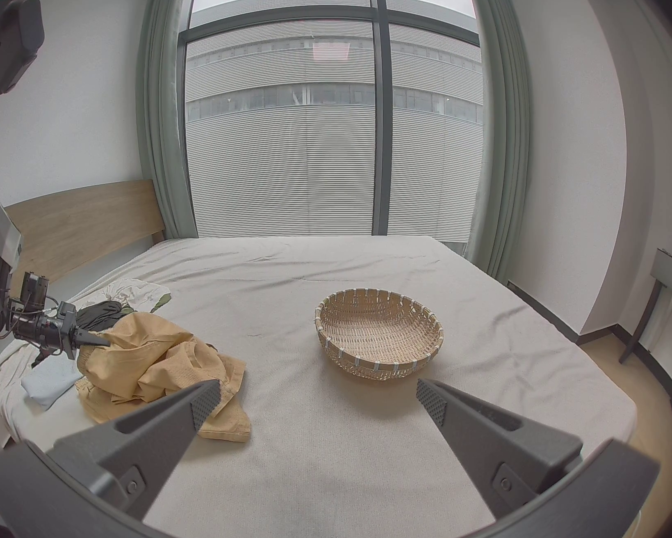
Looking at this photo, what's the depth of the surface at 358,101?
1220 mm.
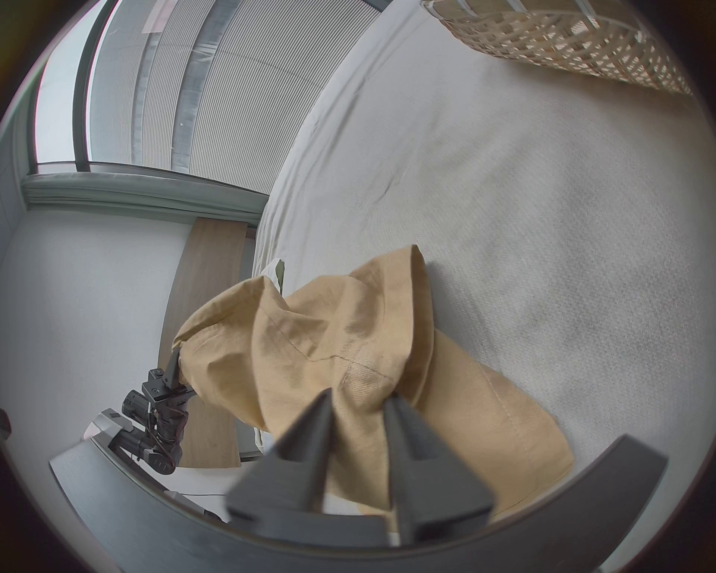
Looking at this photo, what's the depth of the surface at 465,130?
119 mm.
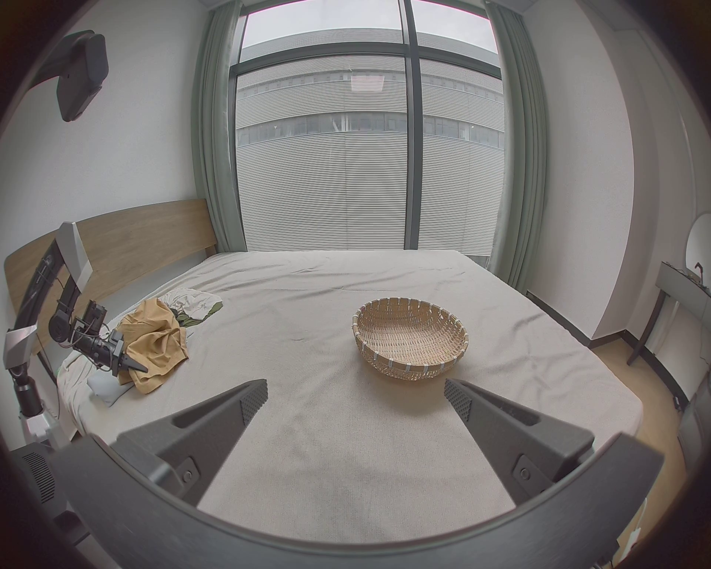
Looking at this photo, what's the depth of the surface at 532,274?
1244 mm.
